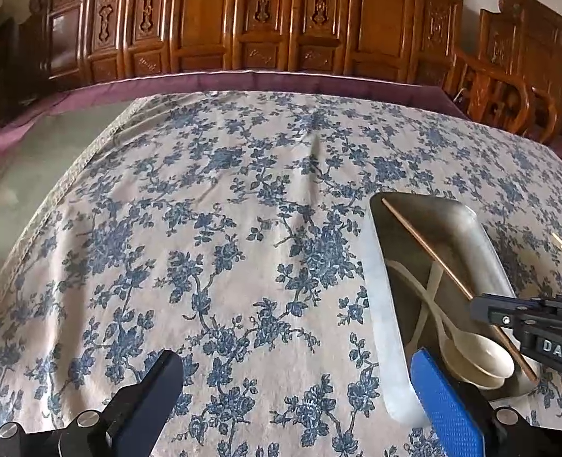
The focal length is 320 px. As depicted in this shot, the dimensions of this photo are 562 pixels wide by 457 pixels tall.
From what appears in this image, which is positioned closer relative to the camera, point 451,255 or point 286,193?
point 451,255

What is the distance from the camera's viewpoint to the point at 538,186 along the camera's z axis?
45.7cm

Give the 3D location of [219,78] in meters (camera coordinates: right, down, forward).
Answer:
(-0.228, -0.554, 1.061)

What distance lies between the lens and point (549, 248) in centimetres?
33.5

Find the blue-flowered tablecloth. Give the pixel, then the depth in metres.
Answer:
[221, 235], 0.323 metres

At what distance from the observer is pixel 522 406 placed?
0.609 ft

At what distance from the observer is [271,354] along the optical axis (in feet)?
0.76

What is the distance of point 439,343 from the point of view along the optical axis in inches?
8.75

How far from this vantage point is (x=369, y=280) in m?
0.27

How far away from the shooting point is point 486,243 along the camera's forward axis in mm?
259

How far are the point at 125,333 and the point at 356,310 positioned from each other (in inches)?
7.88

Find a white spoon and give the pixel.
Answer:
(480,354)

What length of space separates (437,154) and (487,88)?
0.67 m

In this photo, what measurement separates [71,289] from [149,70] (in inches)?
48.18

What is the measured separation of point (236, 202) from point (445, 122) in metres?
0.52

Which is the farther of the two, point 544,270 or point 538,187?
point 538,187

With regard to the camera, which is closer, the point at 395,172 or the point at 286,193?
the point at 286,193

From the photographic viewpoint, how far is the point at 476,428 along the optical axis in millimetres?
61

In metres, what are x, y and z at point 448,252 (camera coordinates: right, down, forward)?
(0.183, 0.023, 0.315)
